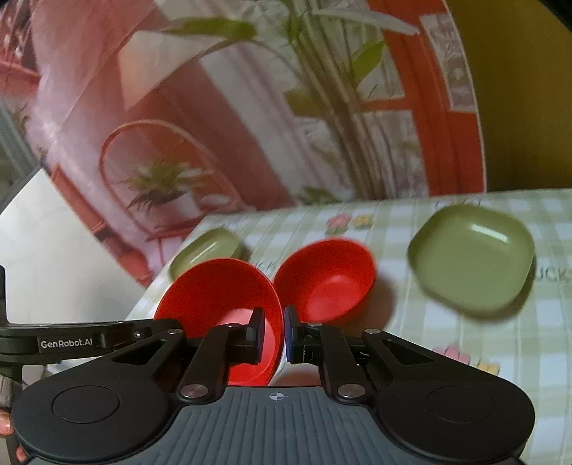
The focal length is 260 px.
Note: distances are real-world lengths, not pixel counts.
pixel 232,71 distance from pixel 461,102 ... 35.7 centimetres
pixel 105,133 distance from pixel 381,304 ... 68.9 centimetres
pixel 478,165 distance from pixel 376,262 ... 23.9 centimetres
pixel 376,262 distance from lens ... 32.8 centimetres
